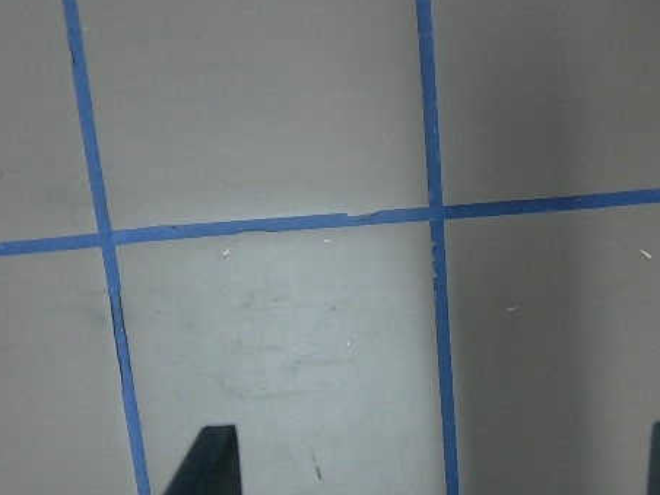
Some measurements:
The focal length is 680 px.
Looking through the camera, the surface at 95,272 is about 52 centimeters away.
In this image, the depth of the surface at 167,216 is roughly 50 centimeters.
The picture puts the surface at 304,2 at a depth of 47 centimeters.
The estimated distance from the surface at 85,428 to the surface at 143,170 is 20 centimeters.
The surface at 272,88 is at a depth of 48 centimeters.
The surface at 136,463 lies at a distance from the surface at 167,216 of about 19 centimeters.
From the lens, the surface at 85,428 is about 54 centimeters away.
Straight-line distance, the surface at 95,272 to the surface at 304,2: 24 centimeters.
